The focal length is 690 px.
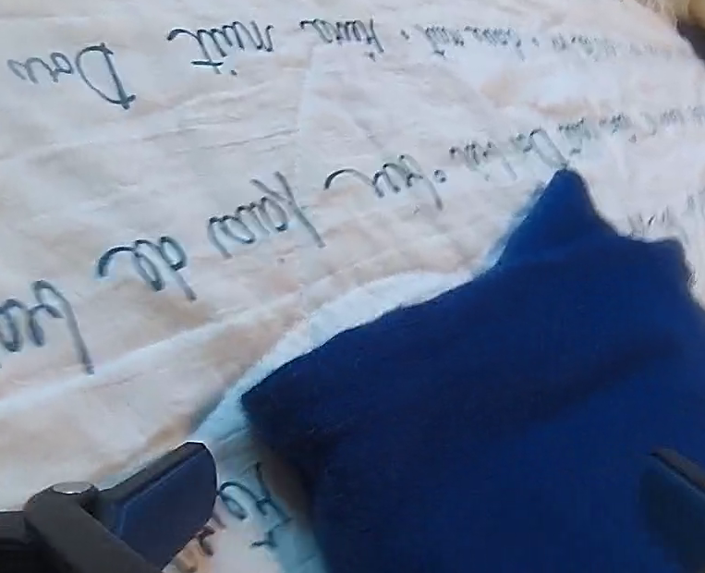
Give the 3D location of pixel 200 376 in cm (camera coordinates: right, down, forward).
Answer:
(-3.8, 2.2, 17.1)

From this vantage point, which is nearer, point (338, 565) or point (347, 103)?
point (338, 565)

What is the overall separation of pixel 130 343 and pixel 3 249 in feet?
0.129

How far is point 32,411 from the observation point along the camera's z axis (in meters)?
0.141

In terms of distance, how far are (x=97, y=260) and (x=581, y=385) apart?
0.548 ft

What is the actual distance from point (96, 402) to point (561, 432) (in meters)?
0.147

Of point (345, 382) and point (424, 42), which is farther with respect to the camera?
point (424, 42)

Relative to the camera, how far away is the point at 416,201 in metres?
0.253

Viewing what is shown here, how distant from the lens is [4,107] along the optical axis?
16.7 centimetres

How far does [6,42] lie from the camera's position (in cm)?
17.5

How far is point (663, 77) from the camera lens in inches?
21.15

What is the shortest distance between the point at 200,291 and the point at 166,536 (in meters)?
0.076

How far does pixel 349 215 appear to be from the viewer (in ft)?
0.749

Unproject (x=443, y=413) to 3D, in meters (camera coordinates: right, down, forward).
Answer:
(0.026, 0.036, 0.195)

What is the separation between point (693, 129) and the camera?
20.45 inches

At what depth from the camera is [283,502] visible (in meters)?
0.168

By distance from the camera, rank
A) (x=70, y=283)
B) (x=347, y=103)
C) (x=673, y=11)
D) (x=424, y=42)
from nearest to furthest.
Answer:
(x=70, y=283) → (x=347, y=103) → (x=424, y=42) → (x=673, y=11)

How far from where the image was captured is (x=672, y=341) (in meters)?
0.277

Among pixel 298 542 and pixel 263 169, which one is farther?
pixel 263 169

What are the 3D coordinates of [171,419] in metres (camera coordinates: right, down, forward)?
(-0.044, 0.032, 0.161)

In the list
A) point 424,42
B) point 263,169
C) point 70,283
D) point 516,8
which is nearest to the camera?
point 70,283

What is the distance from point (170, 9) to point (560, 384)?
188 millimetres

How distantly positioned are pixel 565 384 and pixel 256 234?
4.60 inches
